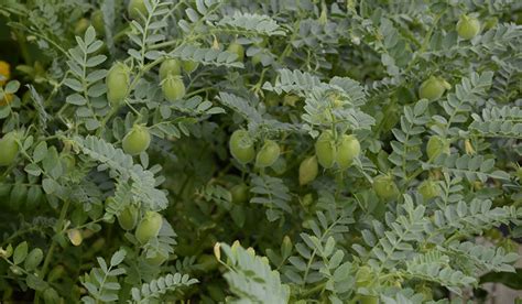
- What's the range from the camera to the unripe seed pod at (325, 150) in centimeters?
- Approx. 93.1cm.
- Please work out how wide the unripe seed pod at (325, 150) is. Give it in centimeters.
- Approx. 1.3cm.
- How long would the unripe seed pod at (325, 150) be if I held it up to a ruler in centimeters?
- Approx. 2.3cm.
